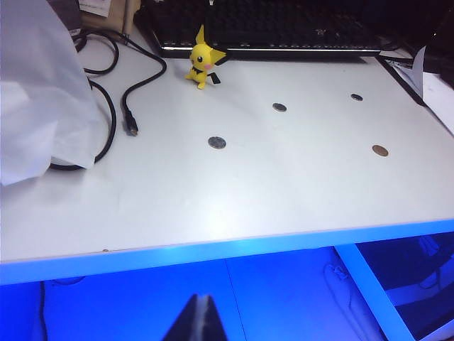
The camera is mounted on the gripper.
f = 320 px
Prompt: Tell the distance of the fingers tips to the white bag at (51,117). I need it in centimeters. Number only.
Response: 21.7

